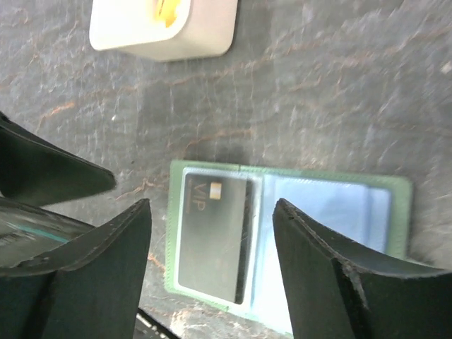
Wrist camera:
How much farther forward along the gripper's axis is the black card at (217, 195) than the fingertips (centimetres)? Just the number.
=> 4.2
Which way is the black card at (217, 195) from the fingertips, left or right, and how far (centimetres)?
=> right 0.3
